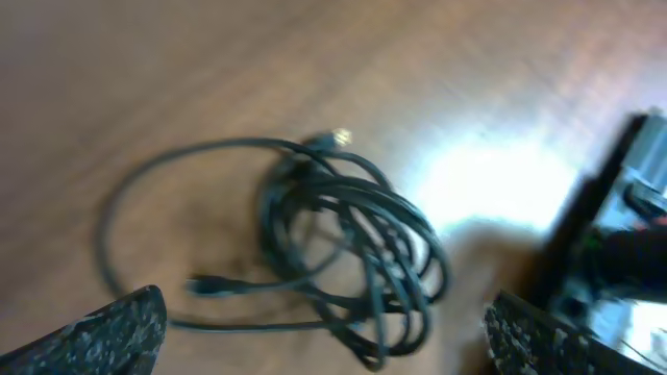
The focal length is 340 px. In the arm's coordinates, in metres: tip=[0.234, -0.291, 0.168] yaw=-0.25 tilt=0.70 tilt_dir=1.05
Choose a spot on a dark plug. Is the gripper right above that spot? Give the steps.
Dark plug: pixel (203, 283)
Where the gripper would land: (281, 278)
Gap right in the picture ~ -0.058 m
Gap up in the picture ~ -0.004 m
Picture right, in the arm's axes = (cos(yaw), sin(yaw)) = (cos(-0.25), sin(-0.25)) = (0.969, -0.247)
Picture up, in the arm's axes = (-sin(yaw), cos(yaw)) = (0.247, 0.969)
Move = gap right * picture right + gap up * picture up = -0.058 * (0.969, -0.247) + (-0.004) * (0.247, 0.969) = (-0.057, 0.010) m
Goal = tip + move = (0.234, -0.291) + (-0.057, 0.010) = (0.177, -0.281) m
Distance to move = sqrt((-0.057)**2 + 0.010**2) = 0.058 m
Lined up (within 0.02 m)? 0.058 >= 0.02, so no
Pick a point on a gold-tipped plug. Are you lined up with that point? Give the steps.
Gold-tipped plug: pixel (339, 136)
Where the gripper would land: (281, 278)
Gap right in the picture ~ 0.045 m
Gap up in the picture ~ 0.121 m
Picture right, in the arm's axes = (cos(yaw), sin(yaw)) = (cos(-0.25), sin(-0.25)) = (0.969, -0.247)
Picture up, in the arm's axes = (-sin(yaw), cos(yaw)) = (0.247, 0.969)
Move = gap right * picture right + gap up * picture up = 0.045 * (0.969, -0.247) + 0.121 * (0.247, 0.969) = (0.073, 0.106) m
Goal = tip + move = (0.234, -0.291) + (0.073, 0.106) = (0.307, -0.185) m
Distance to move = sqrt(0.073**2 + 0.106**2) = 0.129 m
Lined up (within 0.02 m)? 0.129 >= 0.02, so no
